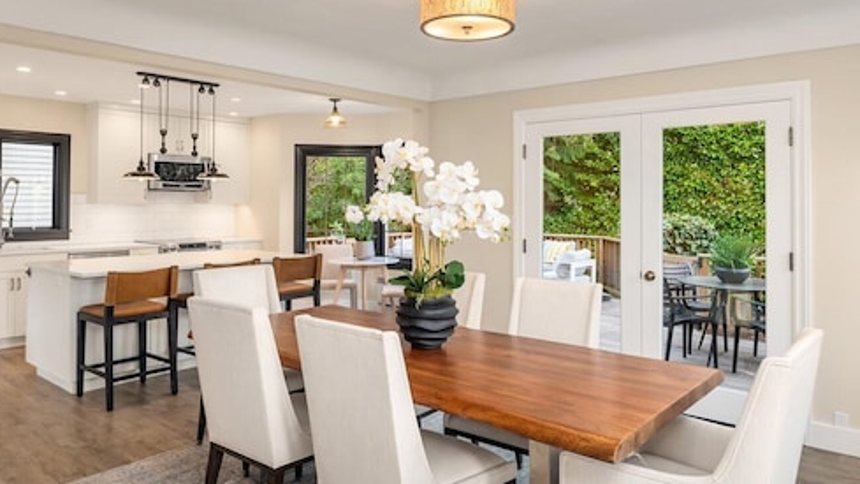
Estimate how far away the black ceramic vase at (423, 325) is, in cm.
262.3
